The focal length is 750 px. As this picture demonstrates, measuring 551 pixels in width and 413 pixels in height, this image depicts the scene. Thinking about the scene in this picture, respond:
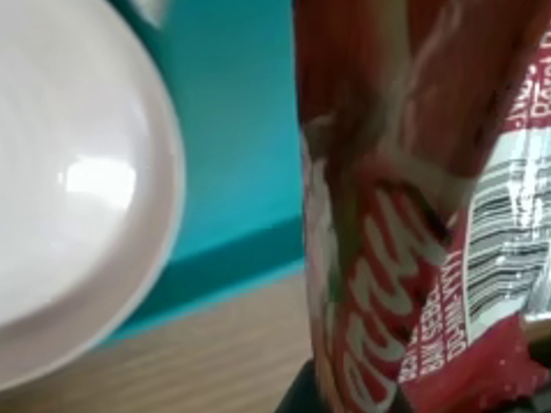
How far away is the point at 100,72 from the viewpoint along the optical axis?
0.248 metres

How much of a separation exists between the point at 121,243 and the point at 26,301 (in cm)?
4.4

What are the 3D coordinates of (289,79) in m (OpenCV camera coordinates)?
(0.005, -0.045, 0.265)

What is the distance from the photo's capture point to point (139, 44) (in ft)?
0.745

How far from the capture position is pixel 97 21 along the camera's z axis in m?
0.233

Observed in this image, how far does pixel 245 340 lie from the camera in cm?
33.5

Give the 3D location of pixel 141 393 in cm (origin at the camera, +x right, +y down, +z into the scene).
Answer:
(-5.7, 8.0, 34.2)

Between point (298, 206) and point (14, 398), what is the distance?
0.145m

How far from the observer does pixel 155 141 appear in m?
0.257

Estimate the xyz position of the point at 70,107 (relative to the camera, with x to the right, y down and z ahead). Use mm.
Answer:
(-68, -33, 255)

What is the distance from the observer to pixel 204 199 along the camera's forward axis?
286mm

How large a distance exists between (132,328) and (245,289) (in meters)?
0.045

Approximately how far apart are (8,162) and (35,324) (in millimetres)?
66

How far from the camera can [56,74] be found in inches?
9.76

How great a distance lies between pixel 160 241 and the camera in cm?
26.9

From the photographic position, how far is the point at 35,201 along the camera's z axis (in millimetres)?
273

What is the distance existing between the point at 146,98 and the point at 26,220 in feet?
0.222
